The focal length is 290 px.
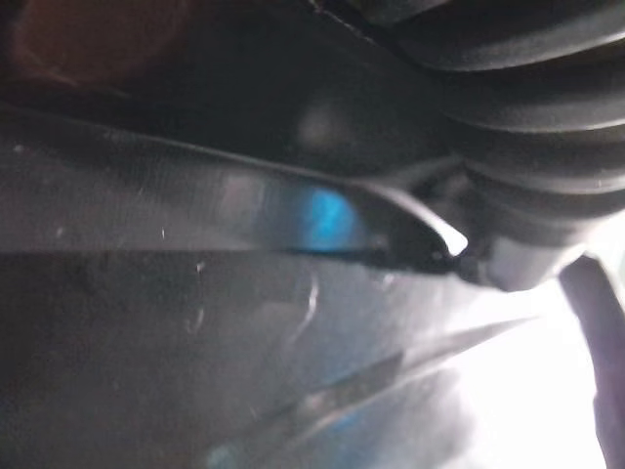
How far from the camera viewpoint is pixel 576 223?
8.1 cm

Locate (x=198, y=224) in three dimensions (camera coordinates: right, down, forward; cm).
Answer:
(-3.1, -0.5, 7.4)

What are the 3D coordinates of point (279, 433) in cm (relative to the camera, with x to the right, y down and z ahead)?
(-1.3, 5.7, 8.9)

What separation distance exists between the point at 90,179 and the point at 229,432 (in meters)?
0.072

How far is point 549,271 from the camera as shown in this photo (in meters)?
0.100

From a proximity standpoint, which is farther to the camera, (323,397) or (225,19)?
(323,397)

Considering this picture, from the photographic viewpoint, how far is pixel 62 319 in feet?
0.202

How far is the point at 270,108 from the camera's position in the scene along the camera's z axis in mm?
68

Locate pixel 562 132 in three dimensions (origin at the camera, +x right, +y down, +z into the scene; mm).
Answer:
(55, -26, 68)

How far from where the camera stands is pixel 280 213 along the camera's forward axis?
0.083 m

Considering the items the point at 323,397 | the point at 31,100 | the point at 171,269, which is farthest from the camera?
the point at 323,397

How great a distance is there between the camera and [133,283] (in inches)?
2.70

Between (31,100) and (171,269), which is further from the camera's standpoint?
(171,269)

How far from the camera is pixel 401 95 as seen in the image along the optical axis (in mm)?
75

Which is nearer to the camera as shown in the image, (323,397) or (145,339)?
(145,339)

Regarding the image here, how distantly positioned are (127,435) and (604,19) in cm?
14.4

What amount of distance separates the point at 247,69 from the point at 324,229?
4.6 centimetres

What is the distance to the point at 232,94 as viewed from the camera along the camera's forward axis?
6.3 centimetres

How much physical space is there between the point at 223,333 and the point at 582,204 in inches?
4.02

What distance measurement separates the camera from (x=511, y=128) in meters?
0.066

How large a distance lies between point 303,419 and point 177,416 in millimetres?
38

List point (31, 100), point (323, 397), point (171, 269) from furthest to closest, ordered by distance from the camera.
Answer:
point (323, 397) → point (171, 269) → point (31, 100)
